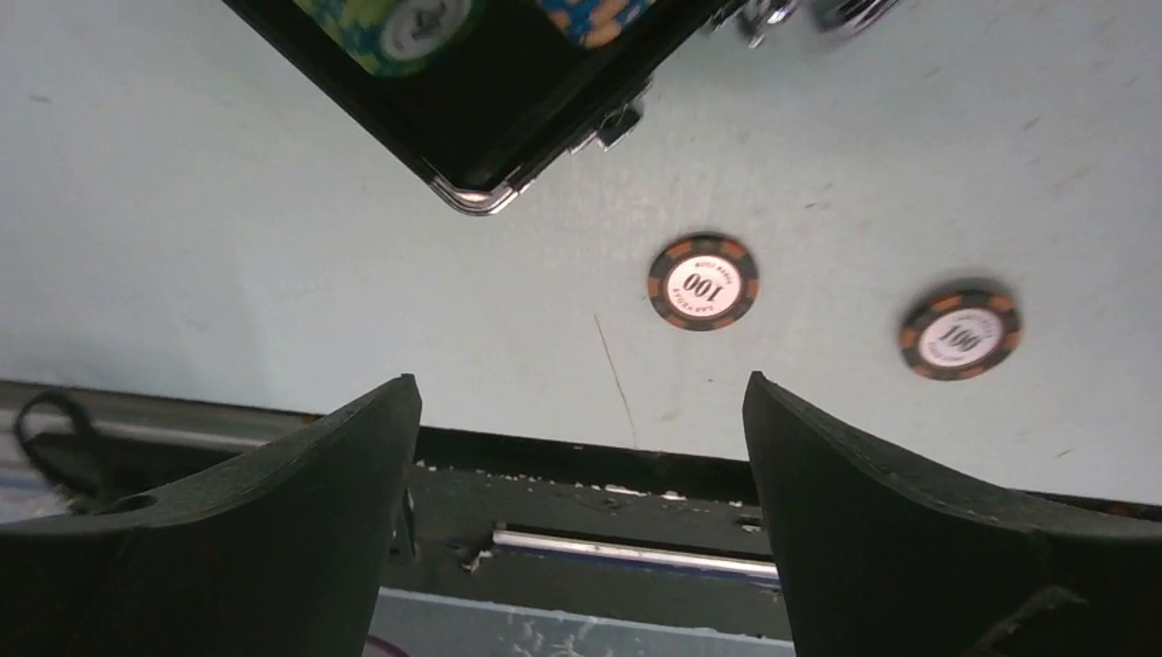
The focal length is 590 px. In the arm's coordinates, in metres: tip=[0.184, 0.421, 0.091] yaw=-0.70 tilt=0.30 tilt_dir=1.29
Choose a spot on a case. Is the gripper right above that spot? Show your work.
Case: pixel (473, 117)
Going straight down, the gripper lands at: (607, 250)
Offset right in the picture ~ -0.037 m
Offset up in the picture ~ 0.054 m
Picture right, in the arm's axes = (cos(yaw), sin(yaw)) = (cos(-0.70), sin(-0.70)) = (0.765, -0.644)
Picture up, in the arm's axes = (-sin(yaw), cos(yaw)) = (0.644, 0.765)
Move = offset right * picture right + offset up * picture up = -0.037 * (0.765, -0.644) + 0.054 * (0.644, 0.765) = (0.006, 0.065) m
Target = tip + move = (0.184, 0.421) + (0.006, 0.065) = (0.190, 0.486) m
Length of the move = sqrt(0.006**2 + 0.065**2) = 0.065 m
Lined up (within 0.02 m)? 0.065 >= 0.02, so no
